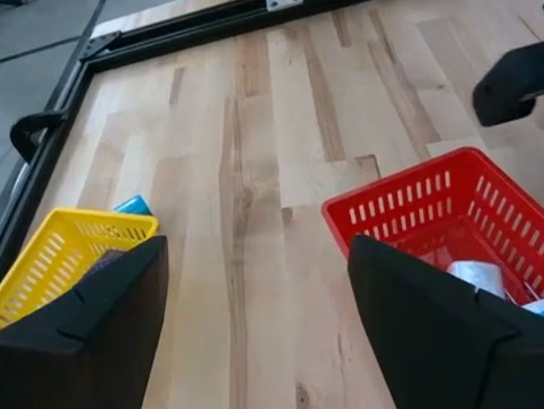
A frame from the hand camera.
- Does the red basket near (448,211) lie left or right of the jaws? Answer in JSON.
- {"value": "right"}
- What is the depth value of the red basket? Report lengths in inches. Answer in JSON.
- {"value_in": 12}
